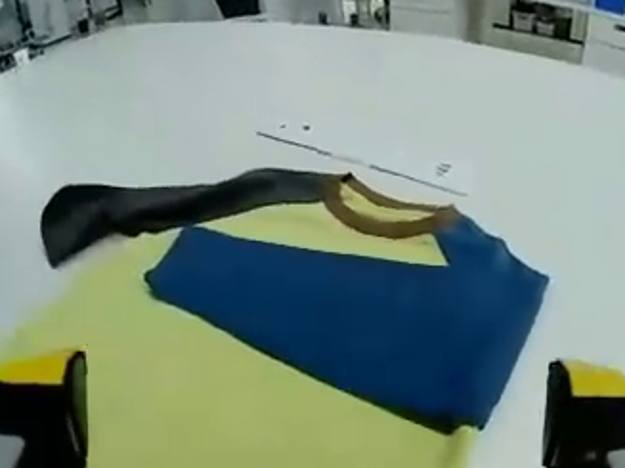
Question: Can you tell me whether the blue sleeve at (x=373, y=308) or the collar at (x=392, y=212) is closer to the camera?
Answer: the blue sleeve

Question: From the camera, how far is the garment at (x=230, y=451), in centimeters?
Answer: It's about 22.4 centimeters away.

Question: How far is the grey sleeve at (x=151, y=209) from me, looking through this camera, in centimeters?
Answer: Roughly 41.1 centimeters.

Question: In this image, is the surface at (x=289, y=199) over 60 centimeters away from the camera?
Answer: No

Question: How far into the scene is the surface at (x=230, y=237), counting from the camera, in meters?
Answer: The depth is 0.376 meters.

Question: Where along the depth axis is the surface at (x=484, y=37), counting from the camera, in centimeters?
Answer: I'd say 260.2 centimeters.

